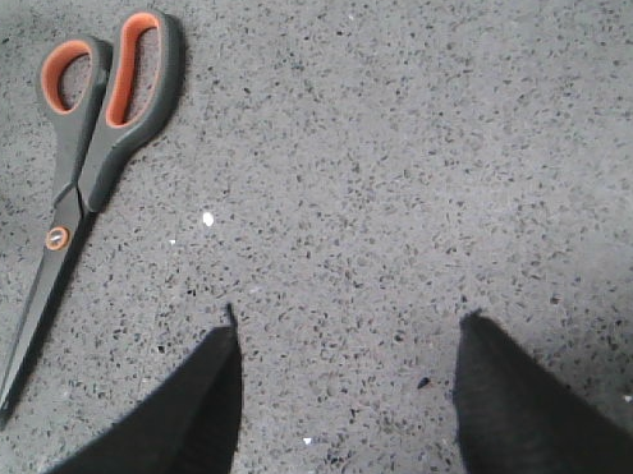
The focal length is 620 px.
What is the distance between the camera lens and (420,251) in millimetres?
236

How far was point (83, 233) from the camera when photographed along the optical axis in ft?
0.96

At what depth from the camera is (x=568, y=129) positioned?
0.23 m

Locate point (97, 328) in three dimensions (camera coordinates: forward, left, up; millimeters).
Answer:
(274, 91, -38)

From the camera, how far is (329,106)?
271mm

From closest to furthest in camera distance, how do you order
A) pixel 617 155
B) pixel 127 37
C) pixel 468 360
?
1. pixel 468 360
2. pixel 617 155
3. pixel 127 37

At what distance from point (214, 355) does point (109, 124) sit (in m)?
0.22

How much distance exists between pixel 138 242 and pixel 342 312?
10.1 centimetres

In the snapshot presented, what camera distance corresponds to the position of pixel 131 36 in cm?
31.6

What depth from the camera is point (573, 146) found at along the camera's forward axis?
22.9 centimetres

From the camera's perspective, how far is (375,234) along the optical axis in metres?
0.24

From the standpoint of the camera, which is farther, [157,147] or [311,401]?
[157,147]

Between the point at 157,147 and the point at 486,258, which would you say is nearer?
the point at 486,258

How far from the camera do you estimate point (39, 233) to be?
30.2cm

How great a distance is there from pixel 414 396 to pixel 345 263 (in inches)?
2.20

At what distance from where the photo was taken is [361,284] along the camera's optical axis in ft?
0.79

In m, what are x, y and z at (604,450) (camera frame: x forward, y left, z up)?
(0.072, -0.033, -0.024)

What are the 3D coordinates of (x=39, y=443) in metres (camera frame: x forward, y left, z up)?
(0.265, 0.110, -0.082)

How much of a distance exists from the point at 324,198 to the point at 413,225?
4.0 centimetres

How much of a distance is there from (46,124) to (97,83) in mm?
39

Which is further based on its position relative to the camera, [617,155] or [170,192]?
[170,192]

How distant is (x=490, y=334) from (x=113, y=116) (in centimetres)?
24.1

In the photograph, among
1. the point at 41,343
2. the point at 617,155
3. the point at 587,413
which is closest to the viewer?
the point at 587,413
